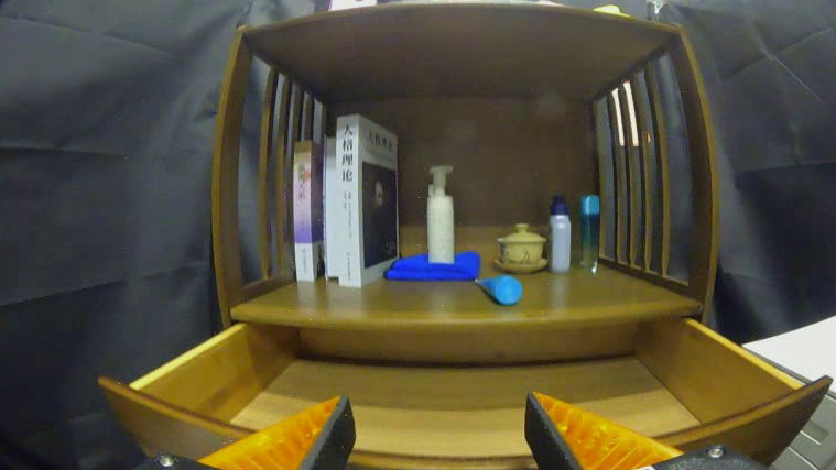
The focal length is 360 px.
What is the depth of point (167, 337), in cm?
78.3
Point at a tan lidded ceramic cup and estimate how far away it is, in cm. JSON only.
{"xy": [521, 248], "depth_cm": 54.1}
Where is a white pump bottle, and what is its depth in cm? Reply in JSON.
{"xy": [441, 218], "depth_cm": 57.0}
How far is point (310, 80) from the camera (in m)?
0.510
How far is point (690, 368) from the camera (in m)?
0.285
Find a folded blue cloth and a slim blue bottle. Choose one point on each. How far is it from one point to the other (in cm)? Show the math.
Folded blue cloth: at (435, 268), depth ≈ 53.4 cm
Slim blue bottle: at (589, 231), depth ≈ 56.7 cm
Difference in the image plane ≈ 26.7 cm
Depth difference = 56.7 - 53.4 = 3.3 cm
Distance = sqrt(difference in the image plane^2 + depth difference^2) = sqrt(26.7^2 + 3.3^2) = 26.9 cm
